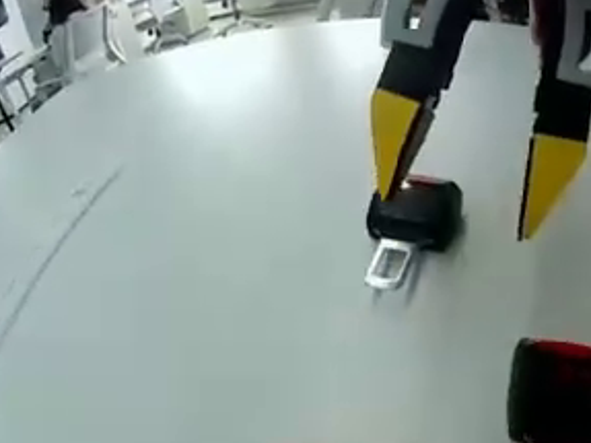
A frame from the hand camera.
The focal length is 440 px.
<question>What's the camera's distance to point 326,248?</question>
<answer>257 millimetres.</answer>
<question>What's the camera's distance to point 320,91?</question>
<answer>445 millimetres.</answer>
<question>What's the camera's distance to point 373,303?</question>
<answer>217 millimetres.</answer>
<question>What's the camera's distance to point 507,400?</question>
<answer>149 millimetres.</answer>
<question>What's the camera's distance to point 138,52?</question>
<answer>3164 millimetres.</answer>
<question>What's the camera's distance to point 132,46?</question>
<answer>3120 millimetres.</answer>
